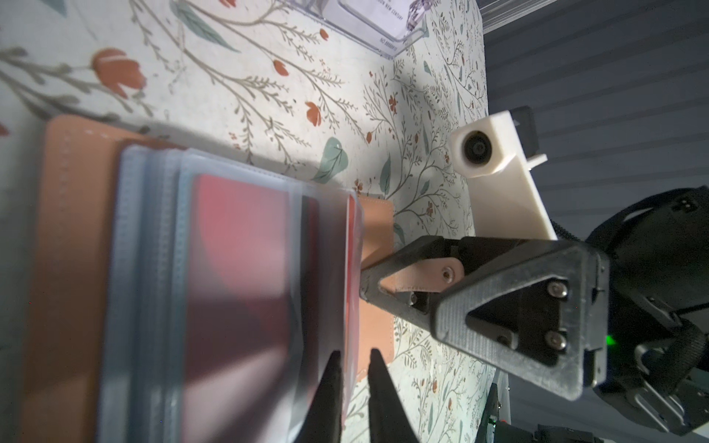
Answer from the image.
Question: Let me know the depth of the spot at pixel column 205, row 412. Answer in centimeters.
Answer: It's roughly 7.4 centimeters from the lens.

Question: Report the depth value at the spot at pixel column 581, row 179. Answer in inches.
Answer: Estimated at 21.1 inches.

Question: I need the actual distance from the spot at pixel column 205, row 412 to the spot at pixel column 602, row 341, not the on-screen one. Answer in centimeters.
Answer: Roughly 18.4 centimeters in a straight line.

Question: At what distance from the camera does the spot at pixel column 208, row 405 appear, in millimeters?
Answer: Depth: 74 millimeters.

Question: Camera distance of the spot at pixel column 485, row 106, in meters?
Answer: 0.547 meters from the camera.

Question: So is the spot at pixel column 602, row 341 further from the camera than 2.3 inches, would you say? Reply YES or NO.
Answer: YES.

